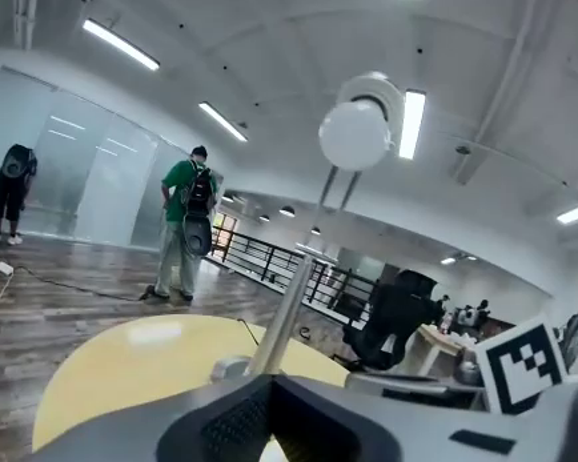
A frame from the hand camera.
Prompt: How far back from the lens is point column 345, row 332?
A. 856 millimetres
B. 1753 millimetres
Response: B

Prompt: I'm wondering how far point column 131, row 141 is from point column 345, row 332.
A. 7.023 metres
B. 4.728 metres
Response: B

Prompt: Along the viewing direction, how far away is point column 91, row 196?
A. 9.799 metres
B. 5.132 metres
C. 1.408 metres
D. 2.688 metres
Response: D

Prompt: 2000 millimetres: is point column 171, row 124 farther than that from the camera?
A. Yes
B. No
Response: A

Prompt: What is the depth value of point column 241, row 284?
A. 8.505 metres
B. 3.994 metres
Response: B

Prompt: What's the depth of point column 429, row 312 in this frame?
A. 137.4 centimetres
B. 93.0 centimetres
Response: A

